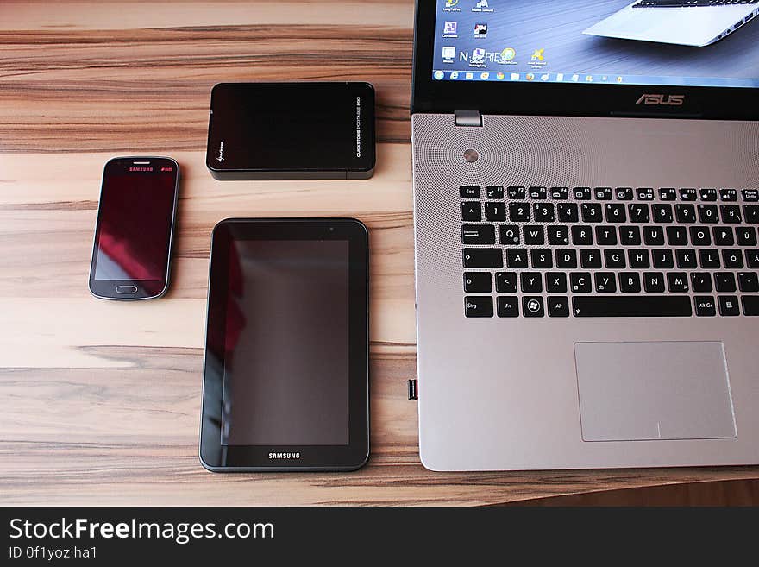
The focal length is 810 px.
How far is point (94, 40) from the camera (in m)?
0.740
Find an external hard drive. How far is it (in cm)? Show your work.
Pixel: (291, 131)
Edges: (209, 131), (373, 129)
Span in the image = sqrt((373 - 209)^2 + (131 - 129)^2) = 164 px
Physical span: about 13.8 cm
Depth = focal length * physical span / span in the image = 810 * 13.8 / 164 = 68.2 cm
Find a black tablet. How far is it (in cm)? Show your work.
Pixel: (286, 346)
Edges: (279, 470), (293, 218)
Span in the image = sqrt((293 - 279)^2 + (470 - 218)^2) = 252 px
Physical span: about 18.9 cm
Depth = focal length * physical span / span in the image = 810 * 18.9 / 252 = 60.7 cm
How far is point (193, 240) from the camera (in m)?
0.653
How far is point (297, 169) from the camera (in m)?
0.663
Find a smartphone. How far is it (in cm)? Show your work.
Pixel: (134, 228)
Edges: (122, 299), (147, 157)
Span in the image = sqrt((147 - 122)^2 + (299 - 157)^2) = 144 px
Physical span: about 11.5 cm
Depth = focal length * physical span / span in the image = 810 * 11.5 / 144 = 64.7 cm
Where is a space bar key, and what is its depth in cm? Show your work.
Pixel: (632, 306)
Edges: (572, 305), (690, 305)
Span in the image = 690 - 572 = 118 px
Physical span: about 8.9 cm
Depth = focal length * physical span / span in the image = 810 * 8.9 / 118 = 61.1 cm
